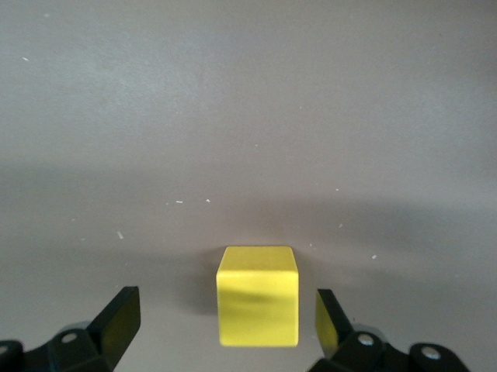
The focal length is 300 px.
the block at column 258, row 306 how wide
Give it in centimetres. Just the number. 5.0
